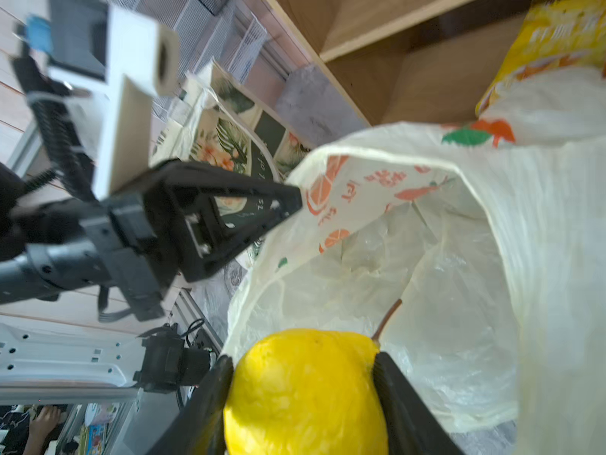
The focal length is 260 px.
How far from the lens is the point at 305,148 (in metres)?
0.549

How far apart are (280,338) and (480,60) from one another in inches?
16.54

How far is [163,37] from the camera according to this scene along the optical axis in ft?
0.395

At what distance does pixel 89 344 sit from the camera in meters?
0.376

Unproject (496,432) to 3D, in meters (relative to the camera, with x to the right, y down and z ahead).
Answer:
(0.167, 0.165, 0.224)

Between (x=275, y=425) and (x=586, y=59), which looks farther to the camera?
(x=586, y=59)

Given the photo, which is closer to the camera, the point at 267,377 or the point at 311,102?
the point at 267,377

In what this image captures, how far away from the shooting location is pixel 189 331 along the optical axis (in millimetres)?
616

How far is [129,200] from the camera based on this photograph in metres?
0.116

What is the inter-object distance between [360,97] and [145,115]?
0.325 m

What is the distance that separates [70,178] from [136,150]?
0.107ft

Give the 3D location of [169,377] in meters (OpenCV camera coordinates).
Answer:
(-0.223, 0.235, 0.426)

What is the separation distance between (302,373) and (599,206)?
0.102 meters

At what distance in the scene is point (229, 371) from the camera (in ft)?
0.298

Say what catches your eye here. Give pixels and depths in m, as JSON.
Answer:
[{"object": "yellow fruit", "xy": [307, 393], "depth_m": 0.075}]

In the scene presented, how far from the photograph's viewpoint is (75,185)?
127 millimetres

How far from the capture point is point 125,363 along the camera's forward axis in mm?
396

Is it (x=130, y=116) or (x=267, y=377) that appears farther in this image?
(x=130, y=116)
